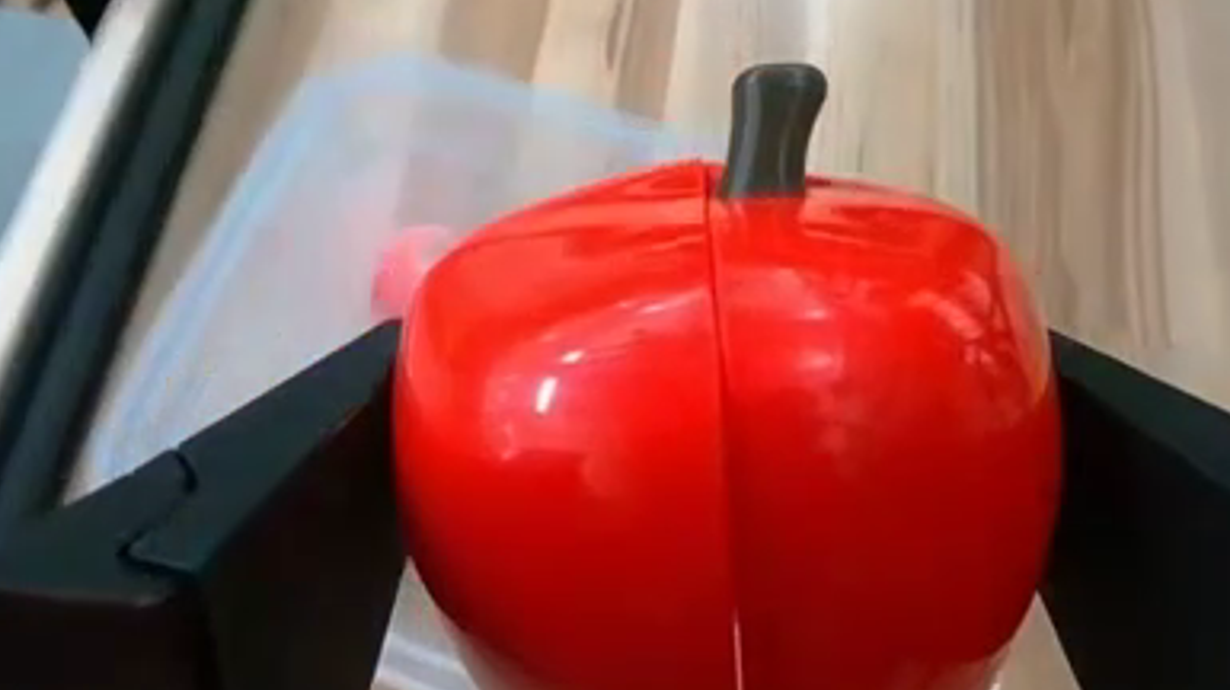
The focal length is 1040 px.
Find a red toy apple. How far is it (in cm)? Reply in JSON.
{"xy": [730, 410], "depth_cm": 7.1}
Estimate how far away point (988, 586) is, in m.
0.076
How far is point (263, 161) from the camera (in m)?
0.308
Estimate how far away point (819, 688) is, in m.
0.075
